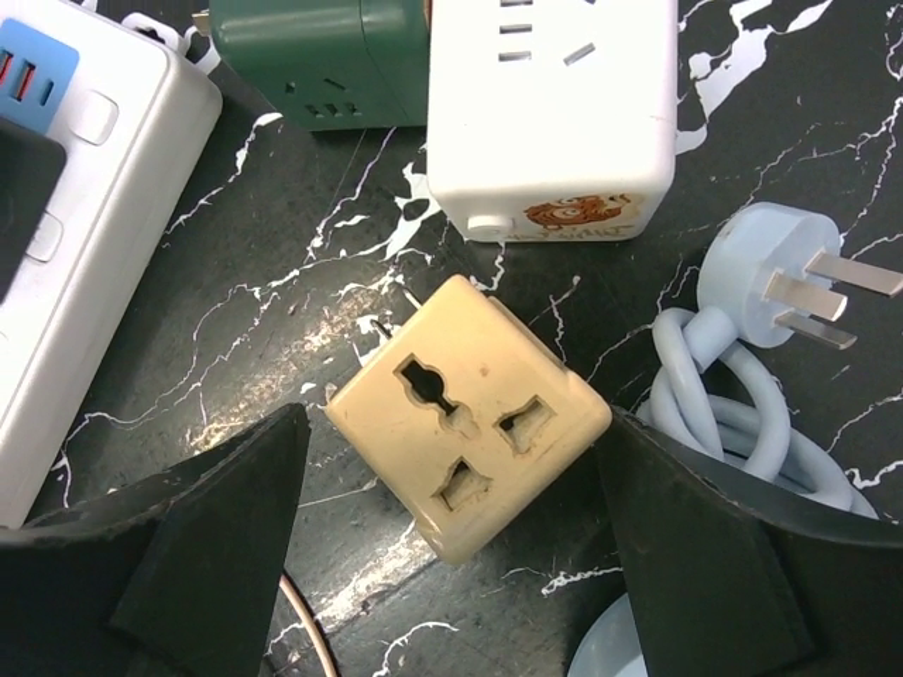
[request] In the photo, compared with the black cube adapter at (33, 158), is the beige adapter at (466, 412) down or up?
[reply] down
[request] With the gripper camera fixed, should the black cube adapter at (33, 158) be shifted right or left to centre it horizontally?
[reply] right
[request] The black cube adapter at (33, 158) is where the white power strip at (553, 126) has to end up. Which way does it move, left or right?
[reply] left
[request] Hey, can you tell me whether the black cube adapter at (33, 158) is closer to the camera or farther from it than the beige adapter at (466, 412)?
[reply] farther
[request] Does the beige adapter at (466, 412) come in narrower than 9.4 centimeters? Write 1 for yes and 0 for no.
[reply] 1
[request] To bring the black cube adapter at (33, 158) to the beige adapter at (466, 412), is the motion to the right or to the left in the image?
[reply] right
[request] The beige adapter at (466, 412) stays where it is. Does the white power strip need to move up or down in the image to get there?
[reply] down
